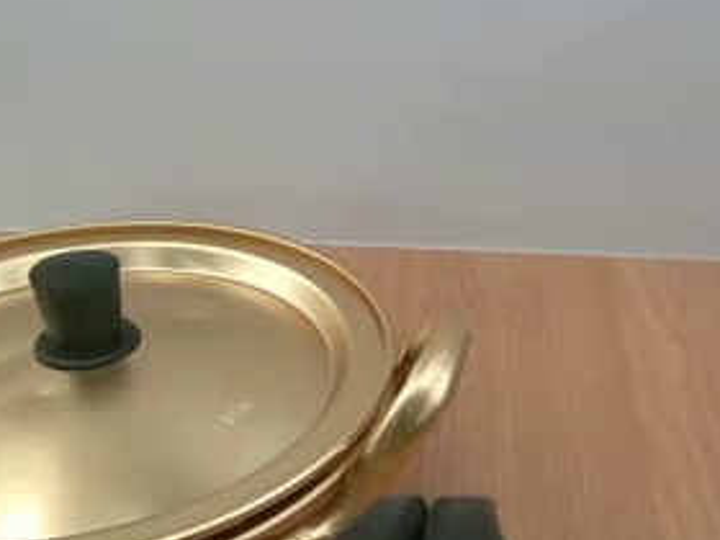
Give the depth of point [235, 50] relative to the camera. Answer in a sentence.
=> That's 472 mm.
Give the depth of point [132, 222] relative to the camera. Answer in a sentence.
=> That's 358 mm.
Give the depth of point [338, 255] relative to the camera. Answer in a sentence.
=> That's 501 mm.
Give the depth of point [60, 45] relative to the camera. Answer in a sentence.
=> That's 483 mm.
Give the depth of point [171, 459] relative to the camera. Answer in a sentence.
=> That's 247 mm.
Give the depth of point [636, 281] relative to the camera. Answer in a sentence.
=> That's 471 mm.
